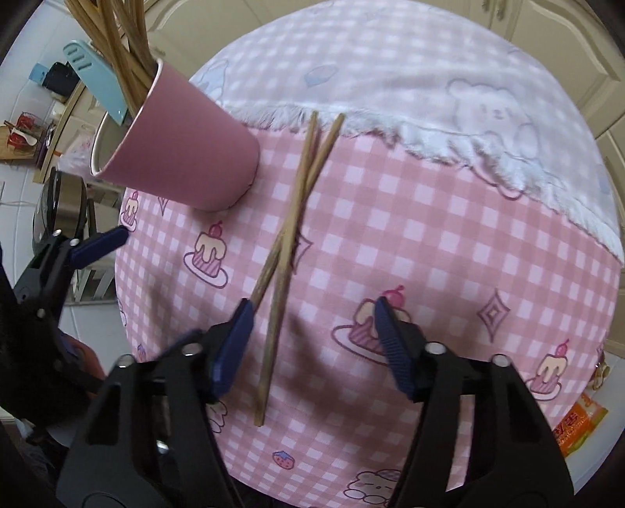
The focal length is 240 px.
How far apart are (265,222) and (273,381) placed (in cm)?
12.3

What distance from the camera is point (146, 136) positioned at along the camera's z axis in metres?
0.091

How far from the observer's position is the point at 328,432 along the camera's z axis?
144 millimetres

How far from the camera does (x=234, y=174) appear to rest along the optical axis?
0.165m

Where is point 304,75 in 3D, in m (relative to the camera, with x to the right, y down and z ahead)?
(-0.009, -0.145, 0.176)

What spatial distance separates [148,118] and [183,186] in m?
0.055

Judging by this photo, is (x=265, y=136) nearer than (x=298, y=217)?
No

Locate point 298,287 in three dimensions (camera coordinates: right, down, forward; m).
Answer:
(-0.011, 0.032, 0.163)

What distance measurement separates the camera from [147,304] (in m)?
0.213

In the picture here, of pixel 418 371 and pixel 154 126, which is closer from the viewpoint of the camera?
pixel 418 371

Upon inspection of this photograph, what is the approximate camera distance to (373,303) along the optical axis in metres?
0.147

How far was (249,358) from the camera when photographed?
0.557 ft

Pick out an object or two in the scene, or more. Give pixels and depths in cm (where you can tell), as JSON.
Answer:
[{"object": "pink cup", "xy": [184, 156], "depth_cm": 12.0}, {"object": "table", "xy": [508, 274], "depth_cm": 11.9}, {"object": "dark appliance", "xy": [63, 207]}, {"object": "orange packet", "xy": [582, 426]}, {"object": "white fringed towel", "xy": [430, 98], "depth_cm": 14.2}]

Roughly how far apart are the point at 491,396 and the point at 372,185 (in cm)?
13.7

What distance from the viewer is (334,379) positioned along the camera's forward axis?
0.148 m

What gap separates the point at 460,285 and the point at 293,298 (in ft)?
0.365

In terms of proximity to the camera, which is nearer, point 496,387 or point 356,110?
point 496,387

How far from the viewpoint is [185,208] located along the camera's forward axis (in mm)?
205
